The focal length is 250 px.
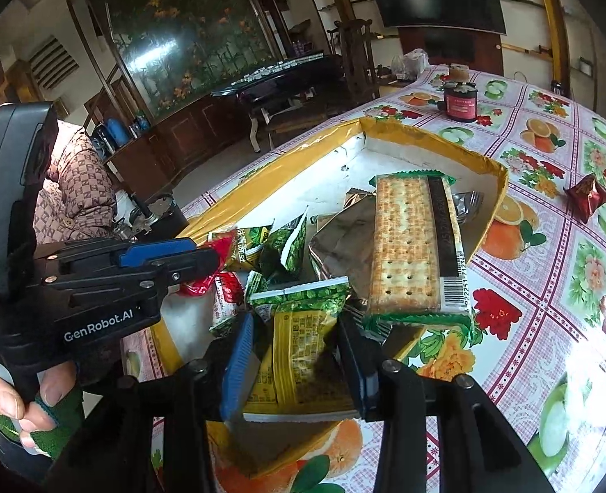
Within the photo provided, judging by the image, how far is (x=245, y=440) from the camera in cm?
11.1

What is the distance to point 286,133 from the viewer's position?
1438 millimetres

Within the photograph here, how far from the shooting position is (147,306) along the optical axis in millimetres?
89

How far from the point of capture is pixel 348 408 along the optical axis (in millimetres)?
85

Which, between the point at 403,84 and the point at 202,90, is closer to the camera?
the point at 403,84

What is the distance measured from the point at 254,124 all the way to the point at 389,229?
7.442 ft

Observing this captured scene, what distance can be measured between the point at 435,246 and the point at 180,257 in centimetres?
13.5

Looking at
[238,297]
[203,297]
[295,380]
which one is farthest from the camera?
[203,297]

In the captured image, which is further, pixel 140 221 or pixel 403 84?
pixel 403 84

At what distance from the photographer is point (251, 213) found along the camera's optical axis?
0.236 m

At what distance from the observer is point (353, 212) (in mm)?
161

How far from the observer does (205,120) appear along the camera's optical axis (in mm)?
2401

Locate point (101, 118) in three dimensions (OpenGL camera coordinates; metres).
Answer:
(-2.220, 1.446, -1.872)

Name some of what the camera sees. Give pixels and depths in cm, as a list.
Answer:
- yellow-green packet [301, 365]: 9.6 cm

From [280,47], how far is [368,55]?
195.5 cm

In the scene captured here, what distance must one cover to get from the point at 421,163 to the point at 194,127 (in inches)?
109.33

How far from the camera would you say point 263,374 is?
9.7 cm

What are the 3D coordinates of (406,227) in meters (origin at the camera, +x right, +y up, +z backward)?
(0.052, 0.010, -0.119)
